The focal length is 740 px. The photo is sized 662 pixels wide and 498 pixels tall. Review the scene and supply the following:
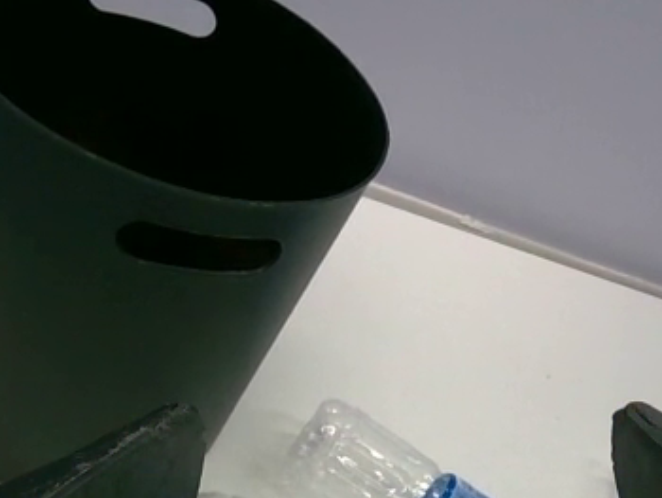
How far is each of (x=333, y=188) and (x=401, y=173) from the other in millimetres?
419

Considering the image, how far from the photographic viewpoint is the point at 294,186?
0.44 meters

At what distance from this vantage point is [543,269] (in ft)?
2.72

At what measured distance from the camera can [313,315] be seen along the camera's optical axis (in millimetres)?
624

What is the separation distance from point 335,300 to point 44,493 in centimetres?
55.4

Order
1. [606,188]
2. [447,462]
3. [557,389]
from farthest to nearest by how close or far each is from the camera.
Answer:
[606,188], [557,389], [447,462]

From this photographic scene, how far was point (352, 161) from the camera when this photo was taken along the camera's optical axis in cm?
39.1

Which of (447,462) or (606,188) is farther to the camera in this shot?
(606,188)

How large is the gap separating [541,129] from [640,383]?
0.947 ft

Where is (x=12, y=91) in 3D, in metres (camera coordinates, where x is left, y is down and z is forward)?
(0.156, -0.076, 0.401)

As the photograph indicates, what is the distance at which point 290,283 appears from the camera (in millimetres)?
349

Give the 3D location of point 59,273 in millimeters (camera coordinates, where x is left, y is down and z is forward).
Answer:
(105, 11, 307)

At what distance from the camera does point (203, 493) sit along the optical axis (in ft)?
1.42

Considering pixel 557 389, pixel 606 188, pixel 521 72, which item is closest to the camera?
pixel 557 389

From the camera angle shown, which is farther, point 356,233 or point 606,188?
point 606,188

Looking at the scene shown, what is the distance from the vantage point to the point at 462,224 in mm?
832

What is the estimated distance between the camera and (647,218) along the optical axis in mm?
852

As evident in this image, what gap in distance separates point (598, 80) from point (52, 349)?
59.8 centimetres

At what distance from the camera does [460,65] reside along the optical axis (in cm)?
72.8

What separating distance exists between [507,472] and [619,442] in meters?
0.47

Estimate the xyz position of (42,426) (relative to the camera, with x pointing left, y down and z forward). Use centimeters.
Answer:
(14.1, 8.8, 37.8)

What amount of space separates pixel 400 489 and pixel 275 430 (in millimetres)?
101
